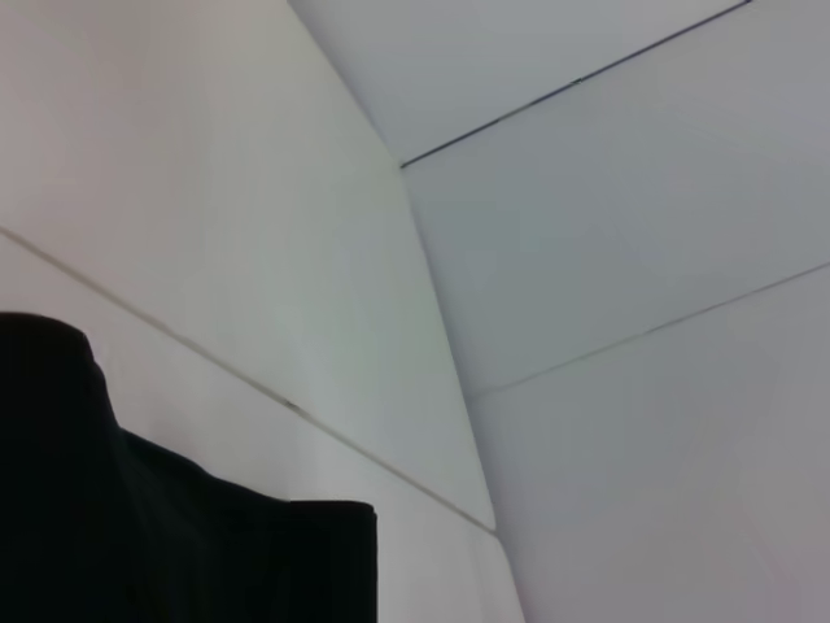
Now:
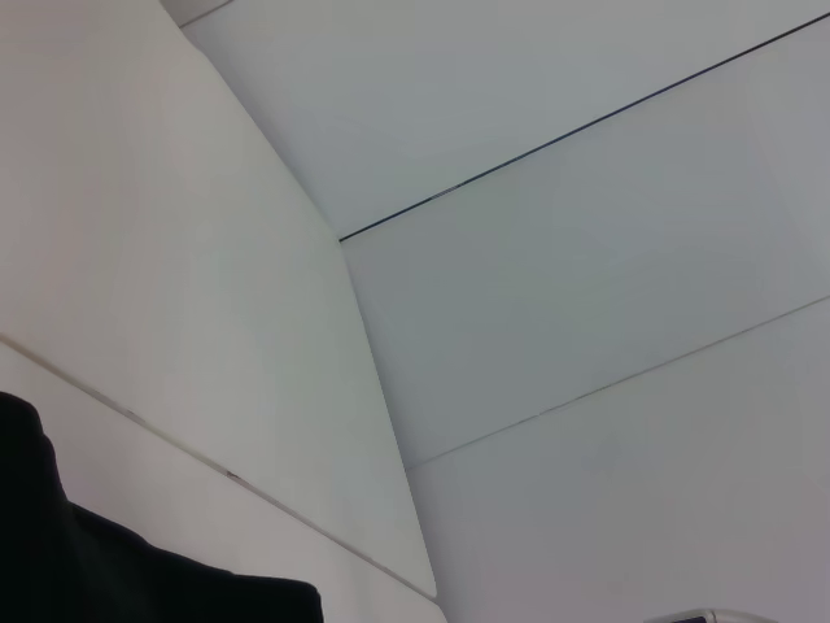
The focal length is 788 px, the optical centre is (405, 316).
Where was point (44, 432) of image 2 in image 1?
[94, 359]
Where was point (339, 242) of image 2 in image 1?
[399, 168]
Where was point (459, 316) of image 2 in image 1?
[524, 245]
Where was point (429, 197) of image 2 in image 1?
[495, 120]
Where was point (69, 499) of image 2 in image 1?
[120, 426]
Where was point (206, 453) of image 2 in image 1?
[263, 382]
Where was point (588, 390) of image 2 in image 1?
[658, 323]
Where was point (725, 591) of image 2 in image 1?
[797, 533]
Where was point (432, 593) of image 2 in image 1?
[491, 526]
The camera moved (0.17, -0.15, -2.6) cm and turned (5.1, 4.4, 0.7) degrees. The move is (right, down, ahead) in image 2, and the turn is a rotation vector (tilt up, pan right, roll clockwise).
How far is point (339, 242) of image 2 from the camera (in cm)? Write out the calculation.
Match in image 1: (399, 168)
Lens distortion: small
Corrected for the turn = (399, 168) rotated by (-5.1, -4.4, -0.7) degrees = (337, 240)
Parallax in x = 337 - 339 = -2 px, too small to triangulate
Depth by eye ≈ 123.7 cm
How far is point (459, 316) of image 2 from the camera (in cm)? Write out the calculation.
Match in image 1: (524, 245)
Lens distortion: small
Corrected for the turn = (524, 245) rotated by (-5.1, -4.4, -0.7) degrees = (462, 315)
Parallax in x = 462 - 459 = 3 px, too small to triangulate
Depth by eye ≈ 111.5 cm
